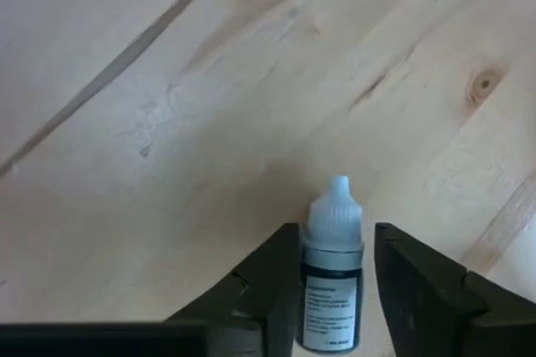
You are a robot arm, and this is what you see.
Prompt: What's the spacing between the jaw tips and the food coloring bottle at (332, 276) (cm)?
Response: about 1.4cm

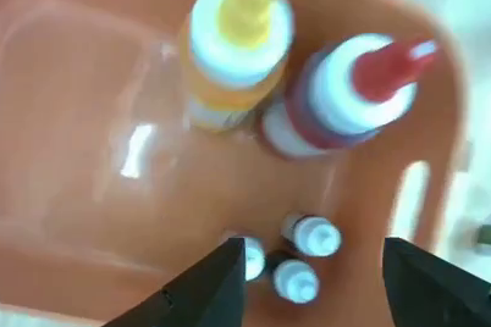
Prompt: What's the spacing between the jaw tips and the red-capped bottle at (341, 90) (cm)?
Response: about 4.8cm

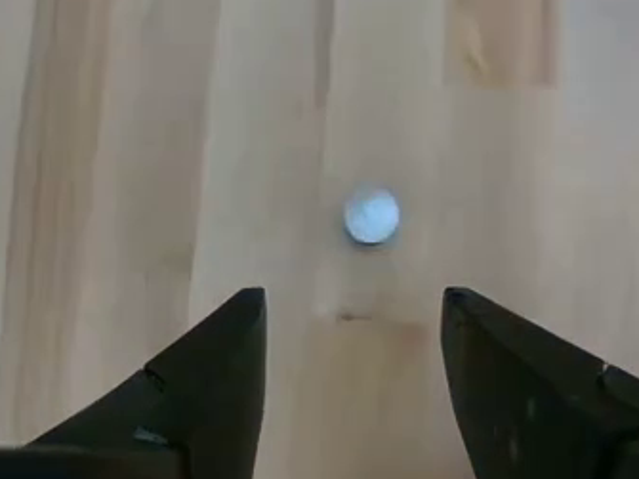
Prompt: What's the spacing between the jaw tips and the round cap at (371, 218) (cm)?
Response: about 12.4cm

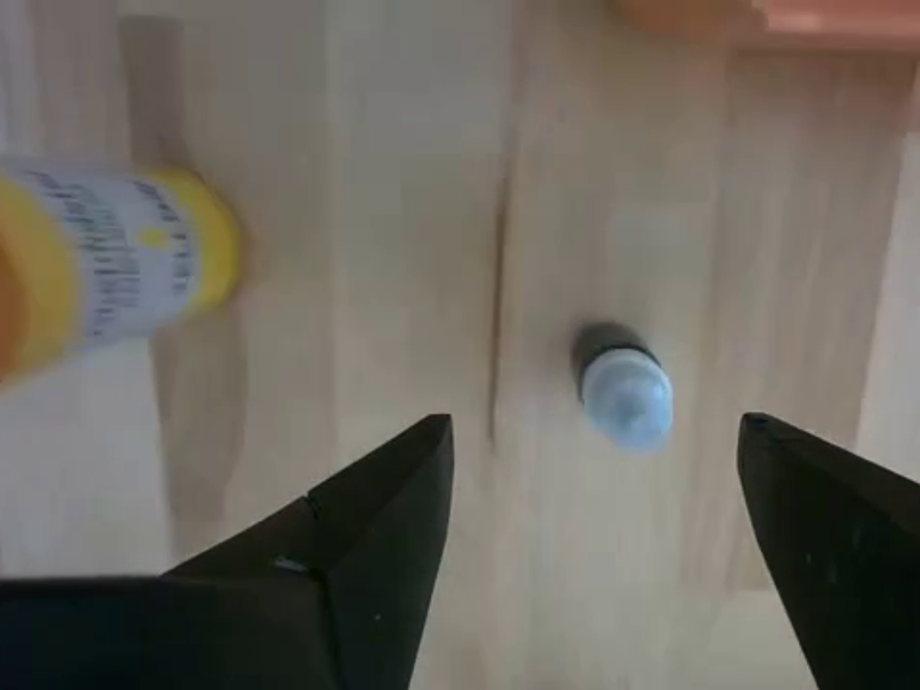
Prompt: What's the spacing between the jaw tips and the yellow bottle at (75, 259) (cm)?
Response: about 8.8cm

